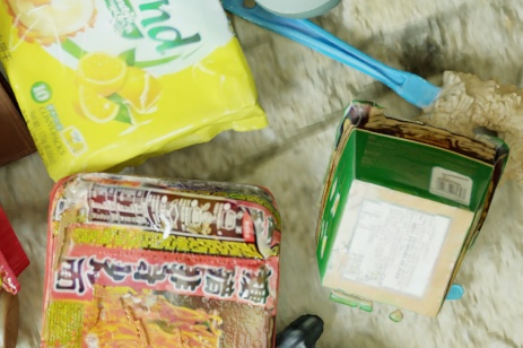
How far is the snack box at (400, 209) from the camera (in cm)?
69.5
